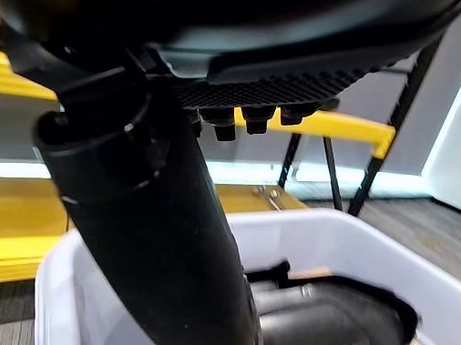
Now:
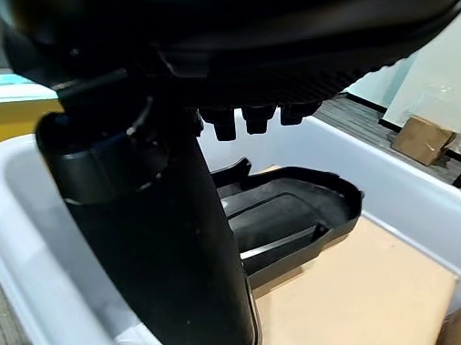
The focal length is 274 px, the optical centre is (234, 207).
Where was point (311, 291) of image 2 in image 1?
out of view
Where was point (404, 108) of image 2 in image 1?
out of view
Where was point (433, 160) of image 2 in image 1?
out of view
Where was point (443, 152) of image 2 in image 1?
out of view
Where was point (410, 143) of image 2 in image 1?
out of view
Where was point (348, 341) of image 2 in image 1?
out of view
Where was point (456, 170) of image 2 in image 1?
out of view
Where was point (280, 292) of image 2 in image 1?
out of view
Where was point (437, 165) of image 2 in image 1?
out of view
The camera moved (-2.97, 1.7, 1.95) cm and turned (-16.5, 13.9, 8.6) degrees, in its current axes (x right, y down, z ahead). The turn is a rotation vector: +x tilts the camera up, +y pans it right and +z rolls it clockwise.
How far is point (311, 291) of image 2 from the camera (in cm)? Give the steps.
Same point in image 1: out of view, so can't triangulate
Depth by eye ≈ 26.6 cm
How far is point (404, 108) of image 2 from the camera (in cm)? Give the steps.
Same point in image 1: out of view, so can't triangulate
Depth by eye ≈ 167.0 cm
